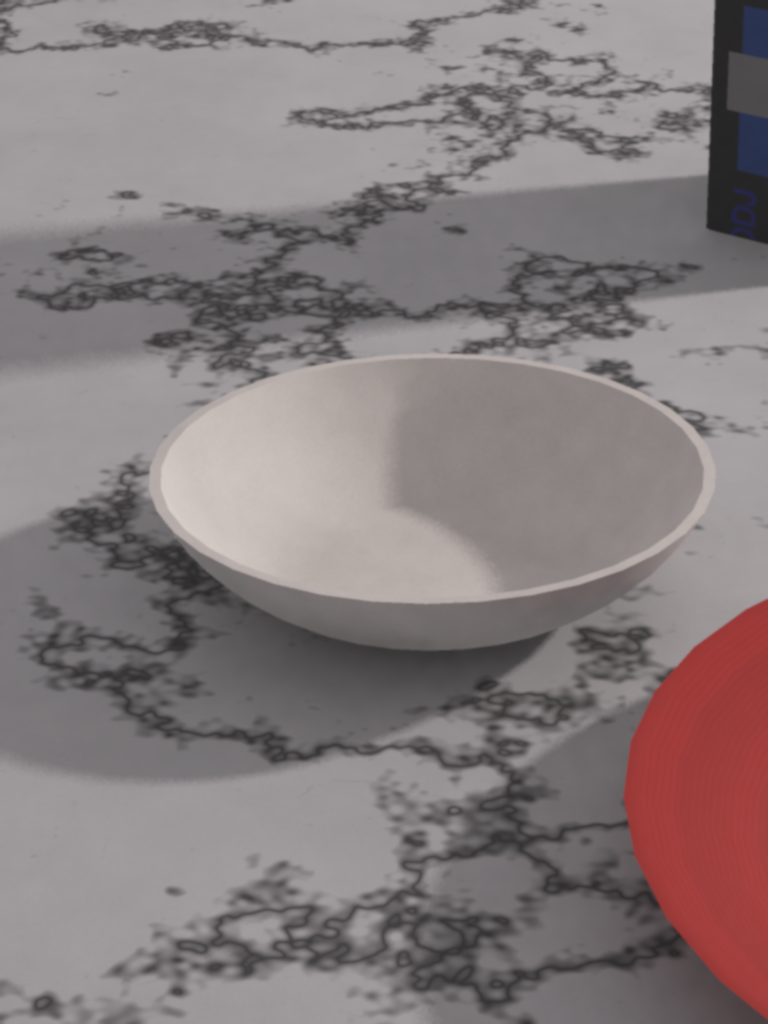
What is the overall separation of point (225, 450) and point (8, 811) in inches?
5.82

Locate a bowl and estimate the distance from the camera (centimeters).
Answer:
(432, 496), 79.5 centimeters

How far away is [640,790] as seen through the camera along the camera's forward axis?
2.049 feet

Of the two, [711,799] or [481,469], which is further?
[481,469]

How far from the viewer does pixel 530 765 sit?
0.680 metres

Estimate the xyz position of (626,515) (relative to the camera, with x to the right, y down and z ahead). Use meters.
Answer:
(0.064, 0.001, 0.766)

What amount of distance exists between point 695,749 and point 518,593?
0.063 metres

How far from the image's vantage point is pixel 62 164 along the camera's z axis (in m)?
1.049

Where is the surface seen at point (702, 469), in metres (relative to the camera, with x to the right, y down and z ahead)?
(0.081, -0.011, 0.743)

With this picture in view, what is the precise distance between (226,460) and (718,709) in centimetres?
17.5

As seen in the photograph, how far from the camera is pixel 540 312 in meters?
0.921

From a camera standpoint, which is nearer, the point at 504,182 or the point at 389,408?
the point at 389,408

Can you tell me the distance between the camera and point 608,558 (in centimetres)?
75.5

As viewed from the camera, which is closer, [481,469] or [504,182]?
[481,469]

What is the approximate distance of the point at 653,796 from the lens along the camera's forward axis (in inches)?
24.59

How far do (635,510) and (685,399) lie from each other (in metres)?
0.104

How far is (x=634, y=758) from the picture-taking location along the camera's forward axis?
636 millimetres

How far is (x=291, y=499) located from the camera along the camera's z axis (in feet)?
2.573
